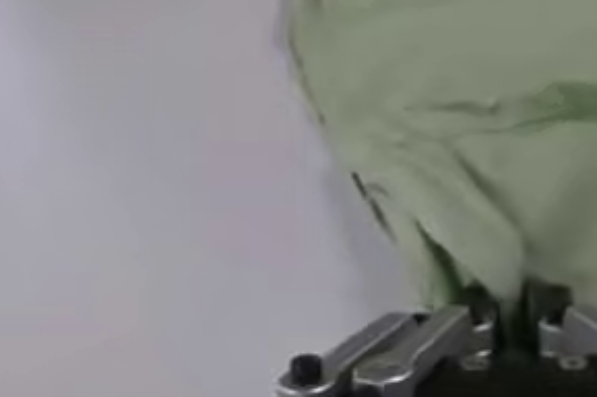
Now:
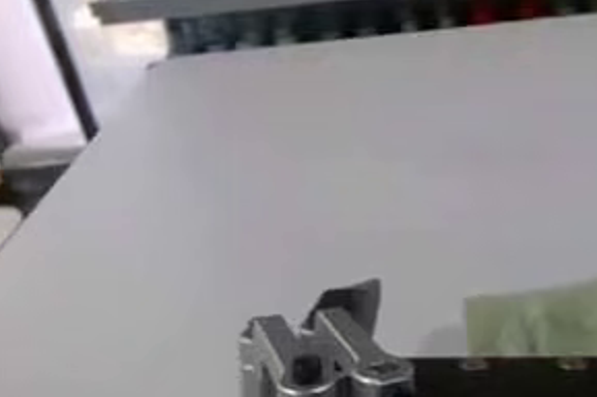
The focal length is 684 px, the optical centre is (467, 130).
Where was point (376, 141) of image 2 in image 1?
[226, 1]
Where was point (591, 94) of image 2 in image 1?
out of view
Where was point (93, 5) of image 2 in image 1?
out of view
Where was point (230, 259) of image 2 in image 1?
[78, 113]
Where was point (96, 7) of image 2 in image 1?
out of view
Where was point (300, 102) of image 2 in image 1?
out of view
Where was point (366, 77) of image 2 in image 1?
out of view
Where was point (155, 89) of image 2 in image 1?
out of view
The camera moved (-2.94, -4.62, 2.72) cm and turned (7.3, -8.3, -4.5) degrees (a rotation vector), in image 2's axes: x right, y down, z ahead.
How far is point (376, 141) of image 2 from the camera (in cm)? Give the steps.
Match in image 1: (226, 1)
Lens distortion: small
Corrected for the turn = (226, 1) rotated by (-7.3, 8.3, 4.5) degrees = (343, 79)
Parallax in y = 79 - 141 = -62 px
Pixels from centre = 79 - 130 = -51 px
Depth = (focal length · move down - pixels from centre · move ahead) / parallax = (684 · (-4.62) - (-51) · 2.72) / (-62) = (-3160.08 - (-138.72)) / (-62) = -3021.36 / (-62) = 48.7 cm
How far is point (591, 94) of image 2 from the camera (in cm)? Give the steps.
Match in image 1: out of view, so can't triangulate
Depth ≈ 51.5 cm
